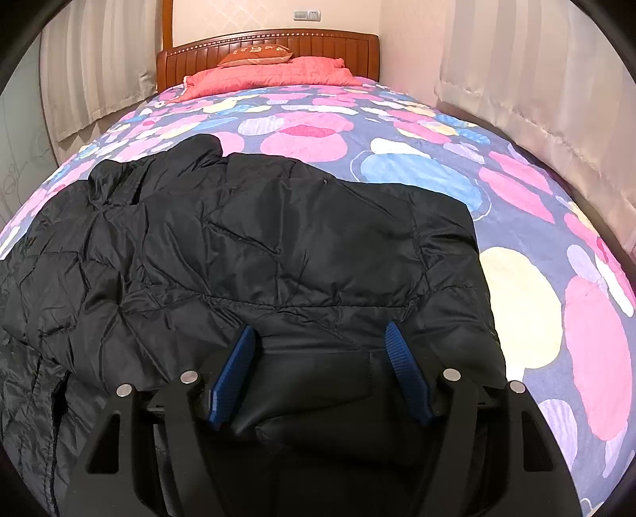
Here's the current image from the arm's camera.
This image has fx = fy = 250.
### camera distance: the black jacket located at (278, 247) less than the surface at (119, 215)? (Y/N)
Y

### Find the distance between the surface at (119, 263) and the camera. (in centimeters)
12.6 cm

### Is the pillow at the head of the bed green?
No, the pillow at the head of the bed is coral red rather than green.

### Let me know the depth of the surface at (374, 296). (in centimeters)
12.2 cm

### Depth of the surface at (355, 61) from the viewer? (in centimeters)
110.3 cm

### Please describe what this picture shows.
The picture shows a black quilted garment in front of the two gripper fingers, on a bed with a colourful patterned cover and a wooden headboard, with pale curtains on both sides of the room.

